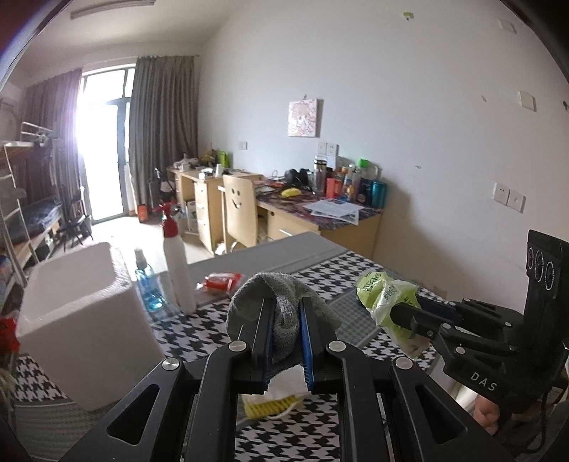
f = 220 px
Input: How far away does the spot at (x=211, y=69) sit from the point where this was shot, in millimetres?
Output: Looks like 2328 millimetres.
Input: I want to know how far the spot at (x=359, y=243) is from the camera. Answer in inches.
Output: Roughly 43.7 inches.
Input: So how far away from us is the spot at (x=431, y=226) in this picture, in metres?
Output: Around 0.977 metres.
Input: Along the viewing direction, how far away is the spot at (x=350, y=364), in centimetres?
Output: Its depth is about 7.0 centimetres.
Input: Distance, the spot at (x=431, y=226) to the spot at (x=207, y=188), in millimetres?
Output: Estimated: 1639 millimetres.
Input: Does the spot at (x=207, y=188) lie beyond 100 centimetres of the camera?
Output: yes
